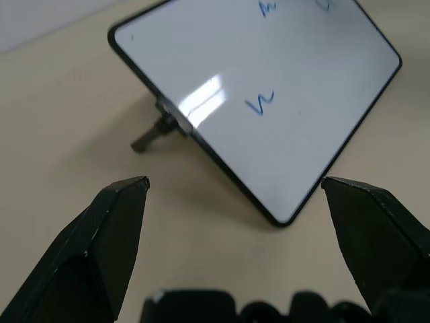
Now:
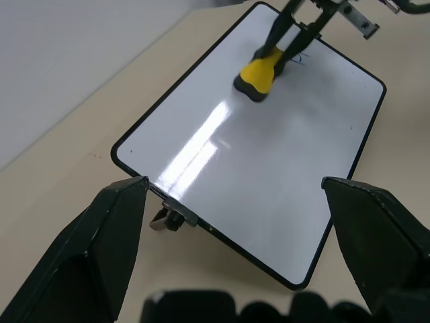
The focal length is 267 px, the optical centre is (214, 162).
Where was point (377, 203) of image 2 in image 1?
on the gripper
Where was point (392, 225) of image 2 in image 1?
on the gripper
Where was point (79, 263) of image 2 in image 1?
on the gripper
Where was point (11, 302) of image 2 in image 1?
on the gripper
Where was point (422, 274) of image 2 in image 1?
on the gripper
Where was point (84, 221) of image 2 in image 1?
on the gripper
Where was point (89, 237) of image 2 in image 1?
on the gripper
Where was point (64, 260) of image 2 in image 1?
on the gripper
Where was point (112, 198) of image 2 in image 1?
on the gripper
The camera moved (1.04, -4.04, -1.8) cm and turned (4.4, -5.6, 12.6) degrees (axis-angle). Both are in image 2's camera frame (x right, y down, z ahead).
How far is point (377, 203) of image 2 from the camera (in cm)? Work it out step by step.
Match in image 1: it moves with the camera, so can't triangulate
Depth ≈ 7.2 cm
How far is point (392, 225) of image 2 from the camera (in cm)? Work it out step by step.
Match in image 1: it moves with the camera, so can't triangulate
Depth ≈ 6.6 cm
